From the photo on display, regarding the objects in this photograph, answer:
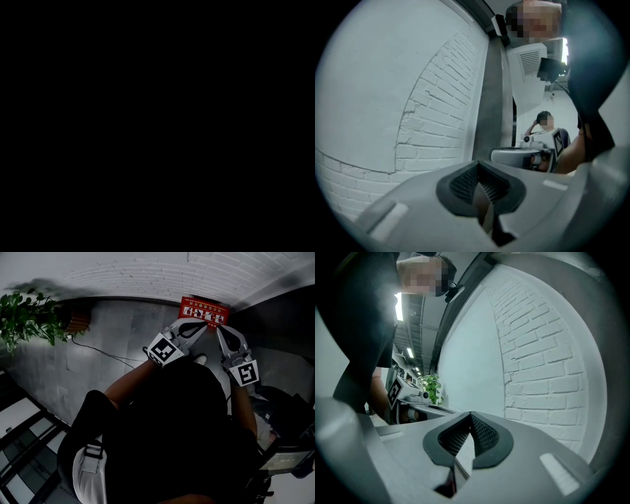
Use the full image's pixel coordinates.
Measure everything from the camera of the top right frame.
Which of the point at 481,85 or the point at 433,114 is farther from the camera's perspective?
the point at 481,85

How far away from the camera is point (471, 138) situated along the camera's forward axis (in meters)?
0.55

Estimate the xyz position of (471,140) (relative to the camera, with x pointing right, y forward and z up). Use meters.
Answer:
(-0.019, 0.545, -0.114)

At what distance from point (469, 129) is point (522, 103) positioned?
3246 mm

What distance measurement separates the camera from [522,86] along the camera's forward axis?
1980 millimetres

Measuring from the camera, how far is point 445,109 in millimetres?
408

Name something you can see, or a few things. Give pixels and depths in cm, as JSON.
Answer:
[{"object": "brick wall", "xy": [437, 113], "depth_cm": 37.3}]

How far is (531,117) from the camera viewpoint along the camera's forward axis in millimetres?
2509

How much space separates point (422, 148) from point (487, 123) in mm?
424

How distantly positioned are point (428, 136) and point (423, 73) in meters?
0.33

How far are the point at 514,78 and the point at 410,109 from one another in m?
2.44

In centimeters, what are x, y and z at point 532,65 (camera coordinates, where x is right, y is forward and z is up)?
(142.1, 122.9, 143.9)

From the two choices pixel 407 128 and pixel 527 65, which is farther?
pixel 527 65

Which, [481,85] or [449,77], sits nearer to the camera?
[449,77]

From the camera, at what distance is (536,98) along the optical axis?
2.28 m

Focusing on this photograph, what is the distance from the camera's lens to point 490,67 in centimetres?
66.6

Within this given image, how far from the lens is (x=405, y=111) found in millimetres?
248

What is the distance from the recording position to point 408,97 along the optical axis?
25.2 cm
